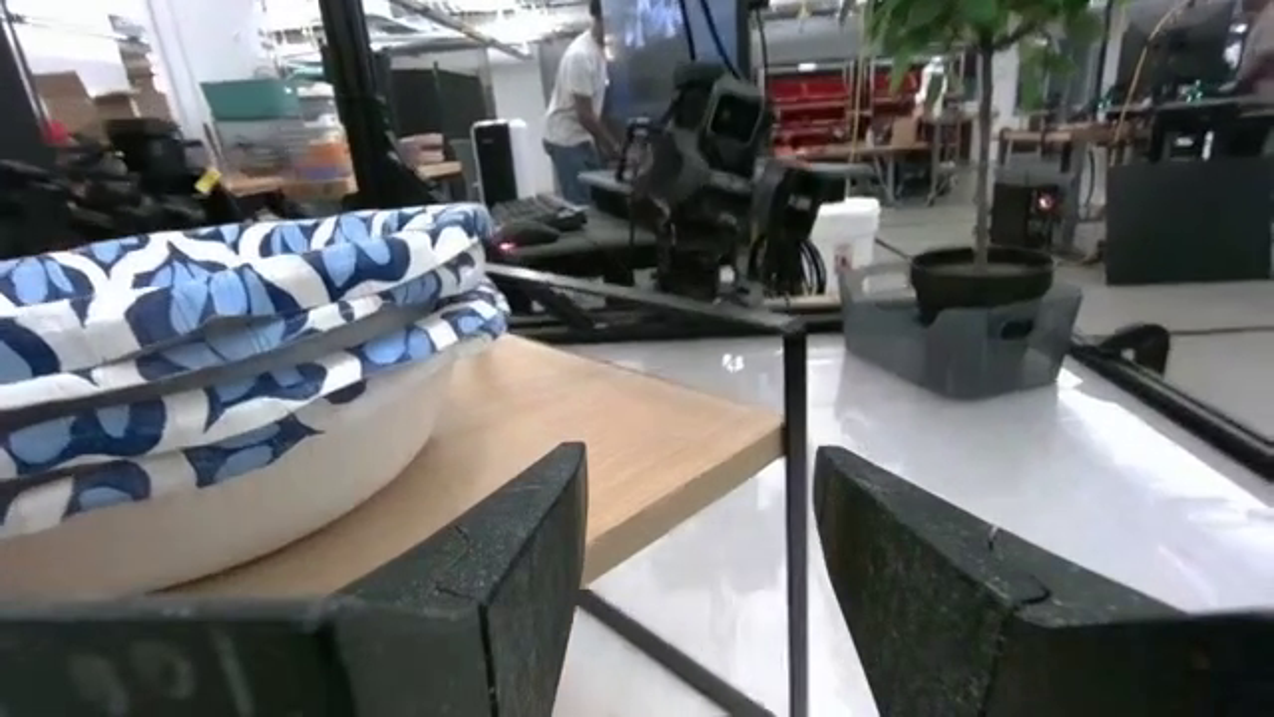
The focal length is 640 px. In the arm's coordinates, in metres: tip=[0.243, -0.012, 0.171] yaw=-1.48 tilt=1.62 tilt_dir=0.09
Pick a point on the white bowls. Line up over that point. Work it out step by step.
White bowls: pixel (299, 492)
Spot straight below the gripper: below the image
Gap right in the image ≈ -0.095 m
Gap up in the image ≈ 0.038 m
Image right, in the arm's axes = (cos(yaw), sin(yaw)) = (cos(-1.48), sin(-1.48)) = (0.091, -0.996)
Image up, in the arm's axes = (-sin(yaw), cos(yaw)) = (0.996, 0.091)
Move = gap right * image right + gap up * image up = -0.095 * (0.091, -0.996) + 0.038 * (0.996, 0.091) = (0.029, 0.098) m
New position = tip + move = (0.243, -0.012) + (0.029, 0.098) = (0.272, 0.086) m
Distance to move = sqrt(0.029^2 + 0.098^2) = 0.102 m
Lined up before moving (within 0.02 m)? 0.102 >= 0.02, so no
